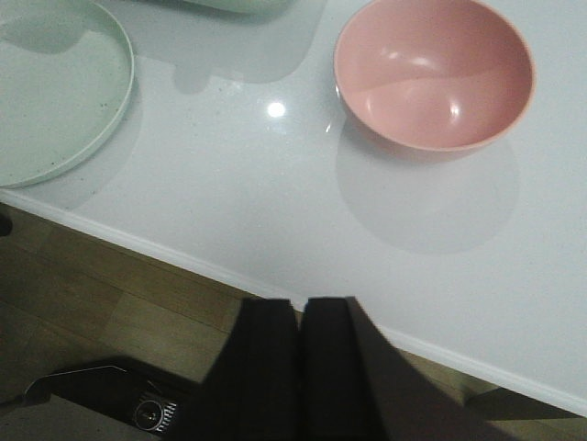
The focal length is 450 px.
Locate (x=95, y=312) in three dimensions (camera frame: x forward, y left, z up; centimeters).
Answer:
(109.9, 47.1, -24.8)

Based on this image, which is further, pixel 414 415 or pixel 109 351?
pixel 109 351

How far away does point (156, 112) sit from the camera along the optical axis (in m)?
0.366

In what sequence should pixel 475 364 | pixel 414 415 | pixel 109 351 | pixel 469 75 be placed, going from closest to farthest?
1. pixel 414 415
2. pixel 475 364
3. pixel 469 75
4. pixel 109 351

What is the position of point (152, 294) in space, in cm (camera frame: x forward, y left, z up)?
(110.9, 33.8, -20.7)

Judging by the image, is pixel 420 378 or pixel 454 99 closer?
pixel 420 378

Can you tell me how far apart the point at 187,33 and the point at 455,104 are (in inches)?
9.14

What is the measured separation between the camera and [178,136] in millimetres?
358

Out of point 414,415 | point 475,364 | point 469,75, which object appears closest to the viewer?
point 414,415

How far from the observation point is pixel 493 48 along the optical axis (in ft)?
1.049

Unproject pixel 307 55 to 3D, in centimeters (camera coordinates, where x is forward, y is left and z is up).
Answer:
(38.7, -1.4, 13.1)

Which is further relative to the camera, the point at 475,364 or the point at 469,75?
the point at 469,75

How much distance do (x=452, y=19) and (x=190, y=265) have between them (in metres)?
0.264

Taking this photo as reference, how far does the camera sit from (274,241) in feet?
1.068

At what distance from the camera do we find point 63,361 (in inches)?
41.73

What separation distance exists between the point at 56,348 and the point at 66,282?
157 mm

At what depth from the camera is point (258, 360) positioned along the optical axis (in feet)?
0.278

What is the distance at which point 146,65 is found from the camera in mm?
383

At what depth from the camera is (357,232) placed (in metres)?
0.327

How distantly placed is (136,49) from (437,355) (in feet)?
1.106

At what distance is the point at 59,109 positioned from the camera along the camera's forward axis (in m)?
0.361

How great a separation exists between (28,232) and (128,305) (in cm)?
34.4

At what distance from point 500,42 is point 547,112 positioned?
0.268ft
